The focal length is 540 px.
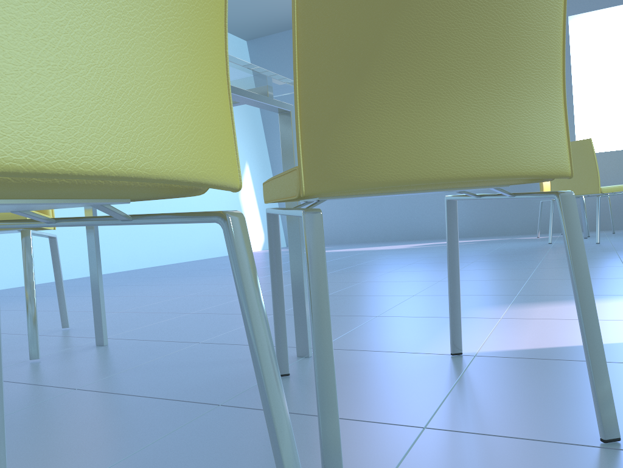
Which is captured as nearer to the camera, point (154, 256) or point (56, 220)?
point (56, 220)

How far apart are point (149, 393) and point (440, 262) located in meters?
2.31

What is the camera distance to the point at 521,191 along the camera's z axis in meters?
5.21

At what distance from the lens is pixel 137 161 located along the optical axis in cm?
33

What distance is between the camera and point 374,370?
105cm

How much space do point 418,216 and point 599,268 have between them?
3374 millimetres

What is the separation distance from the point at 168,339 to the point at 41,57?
1307mm

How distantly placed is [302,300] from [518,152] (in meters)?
0.63

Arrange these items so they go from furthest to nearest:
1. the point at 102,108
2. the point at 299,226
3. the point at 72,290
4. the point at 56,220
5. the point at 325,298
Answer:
the point at 72,290 → the point at 299,226 → the point at 325,298 → the point at 56,220 → the point at 102,108

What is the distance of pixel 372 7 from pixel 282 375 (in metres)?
0.70

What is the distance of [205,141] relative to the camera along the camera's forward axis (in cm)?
40

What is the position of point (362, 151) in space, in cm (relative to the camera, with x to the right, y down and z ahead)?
(6, -10, 64)

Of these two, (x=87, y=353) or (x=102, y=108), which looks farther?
(x=87, y=353)

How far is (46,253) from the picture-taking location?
3.76 meters

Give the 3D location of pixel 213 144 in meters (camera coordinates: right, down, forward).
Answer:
(-0.07, -0.07, 0.41)

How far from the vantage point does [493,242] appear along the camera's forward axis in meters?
4.42

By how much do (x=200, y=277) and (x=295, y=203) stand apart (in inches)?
87.6

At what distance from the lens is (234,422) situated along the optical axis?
2.72 feet

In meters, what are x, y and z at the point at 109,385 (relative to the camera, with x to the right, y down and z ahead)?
(-0.41, 0.30, 1.08)

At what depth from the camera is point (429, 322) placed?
4.81 feet

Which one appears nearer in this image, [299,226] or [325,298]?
[325,298]

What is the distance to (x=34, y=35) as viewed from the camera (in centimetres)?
28

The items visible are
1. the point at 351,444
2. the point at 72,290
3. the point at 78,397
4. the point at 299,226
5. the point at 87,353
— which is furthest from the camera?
the point at 72,290
